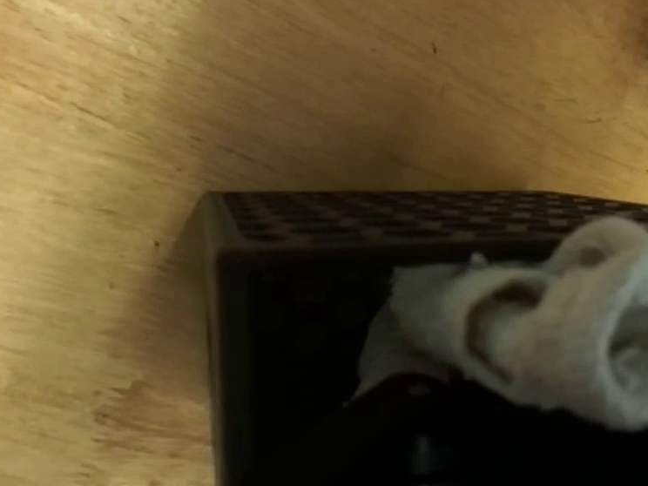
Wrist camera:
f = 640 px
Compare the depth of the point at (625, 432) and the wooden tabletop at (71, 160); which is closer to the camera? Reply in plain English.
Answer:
Of the two, the point at (625, 432) and the wooden tabletop at (71, 160), the one nearest the camera is the point at (625, 432).
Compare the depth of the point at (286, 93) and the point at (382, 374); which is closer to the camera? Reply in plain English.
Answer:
Of the two, the point at (286, 93) and the point at (382, 374), the one nearest the camera is the point at (382, 374).
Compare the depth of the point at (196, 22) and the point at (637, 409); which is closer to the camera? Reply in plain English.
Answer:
Of the two, the point at (196, 22) and the point at (637, 409), the one nearest the camera is the point at (637, 409).
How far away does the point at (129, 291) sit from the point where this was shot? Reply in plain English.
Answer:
The camera sees the point at (129, 291) at a depth of 22.9 centimeters.
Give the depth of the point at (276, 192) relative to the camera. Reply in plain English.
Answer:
The camera is separated from the point at (276, 192) by 22.6 centimeters.
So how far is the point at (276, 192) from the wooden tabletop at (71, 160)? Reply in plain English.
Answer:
The straight-line distance between the point at (276, 192) and the wooden tabletop at (71, 160) is 6.5 centimeters.
